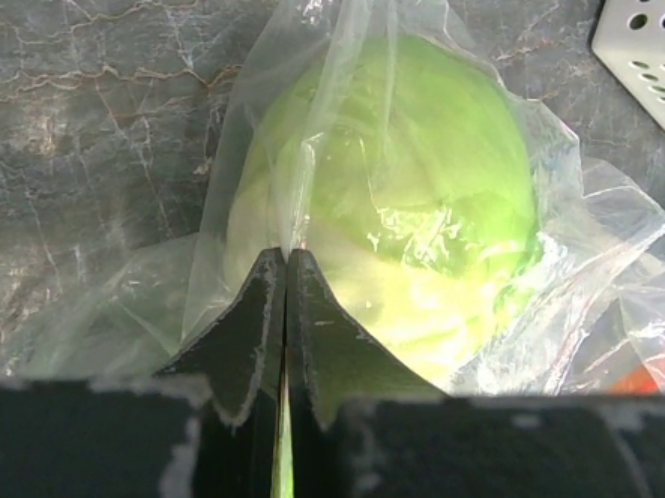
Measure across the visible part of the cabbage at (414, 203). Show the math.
True span ≈ 7.9 cm
Endpoints: (257, 130), (532, 259)
Span in pixels = √((532 - 257)² + (259 - 130)²) = 304 px
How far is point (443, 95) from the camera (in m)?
0.168
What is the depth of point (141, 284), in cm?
19.5
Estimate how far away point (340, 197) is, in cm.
14.9
